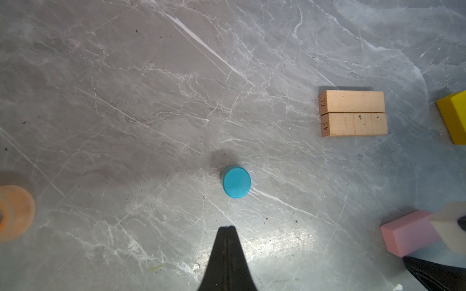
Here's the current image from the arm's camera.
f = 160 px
the pink bar located at 408,236 side relative to gripper (left/right)	Right.
left/right shift for the upright blue cylinder located at 237,182	Right 1.1 centimeters.
the upright blue cylinder located at 237,182 approach-axis distance ahead of gripper	6.6 centimeters.
sensor-to-pink bar located at 408,236 distance	19.0 centimeters.
